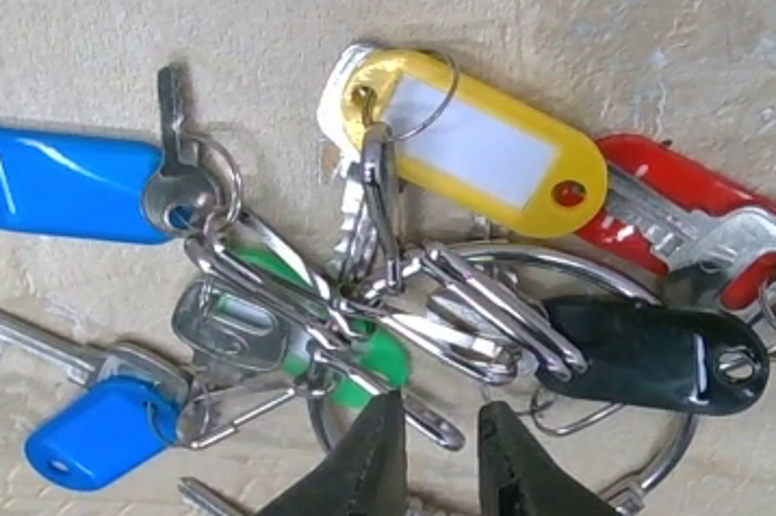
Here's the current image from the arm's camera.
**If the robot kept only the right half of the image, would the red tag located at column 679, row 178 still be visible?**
yes

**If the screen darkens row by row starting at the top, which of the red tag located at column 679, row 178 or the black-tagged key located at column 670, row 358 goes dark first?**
the red tag

